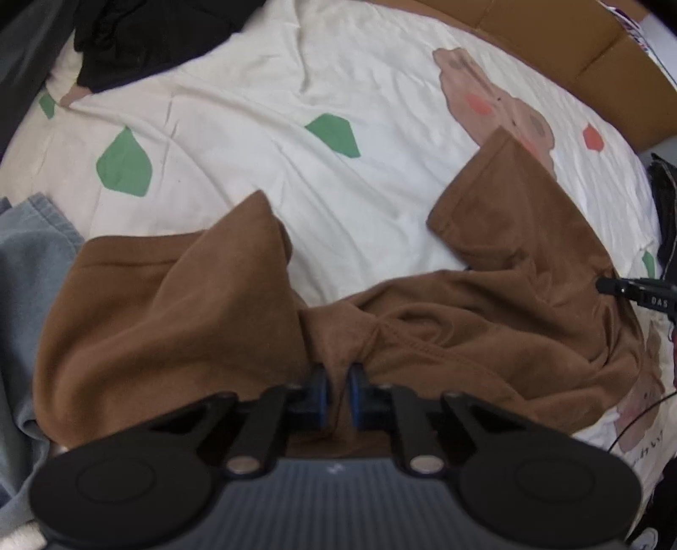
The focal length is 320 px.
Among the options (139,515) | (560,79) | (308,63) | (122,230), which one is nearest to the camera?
(139,515)

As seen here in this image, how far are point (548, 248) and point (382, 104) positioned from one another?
21.4cm

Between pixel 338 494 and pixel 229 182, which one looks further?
pixel 229 182

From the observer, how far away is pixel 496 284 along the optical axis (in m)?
0.217

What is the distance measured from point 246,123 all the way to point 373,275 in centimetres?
16.6

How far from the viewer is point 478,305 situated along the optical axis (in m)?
0.221

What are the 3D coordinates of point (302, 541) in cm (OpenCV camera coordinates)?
(-0.5, 3.8, 4.1)

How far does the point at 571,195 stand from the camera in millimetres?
291

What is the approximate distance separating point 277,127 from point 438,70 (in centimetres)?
21.5

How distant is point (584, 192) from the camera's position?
30.0cm

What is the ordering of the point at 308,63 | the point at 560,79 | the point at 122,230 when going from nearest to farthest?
the point at 122,230 → the point at 308,63 → the point at 560,79

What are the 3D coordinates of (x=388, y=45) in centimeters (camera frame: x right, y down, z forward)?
(6.1, -30.2, 27.6)

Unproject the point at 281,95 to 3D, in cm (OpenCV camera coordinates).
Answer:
(-4.9, -18.9, 24.1)

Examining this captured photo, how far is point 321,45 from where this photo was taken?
0.844 ft

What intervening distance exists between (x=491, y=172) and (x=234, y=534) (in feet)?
1.045

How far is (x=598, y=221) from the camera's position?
29.7cm

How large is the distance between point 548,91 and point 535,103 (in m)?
0.088

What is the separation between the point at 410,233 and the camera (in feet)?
0.798

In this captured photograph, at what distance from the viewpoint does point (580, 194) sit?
296 mm

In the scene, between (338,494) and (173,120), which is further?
(173,120)

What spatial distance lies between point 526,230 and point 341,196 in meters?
0.174

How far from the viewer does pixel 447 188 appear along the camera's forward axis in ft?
0.812

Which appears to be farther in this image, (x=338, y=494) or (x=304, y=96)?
(x=304, y=96)
